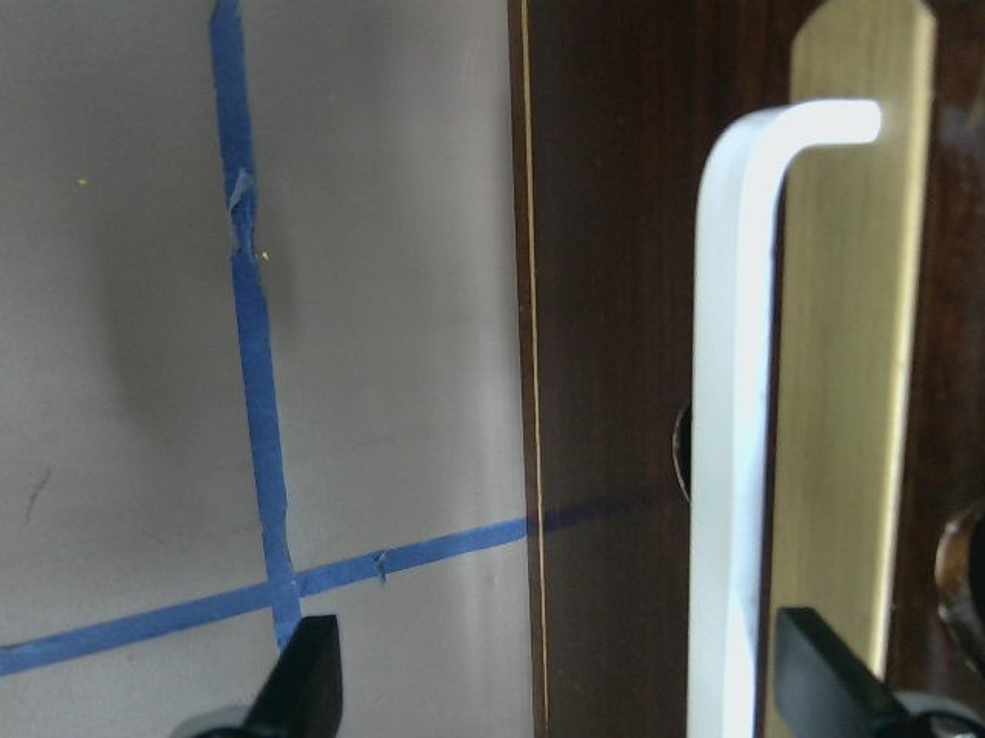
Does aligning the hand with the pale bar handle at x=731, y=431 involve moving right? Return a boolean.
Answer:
true
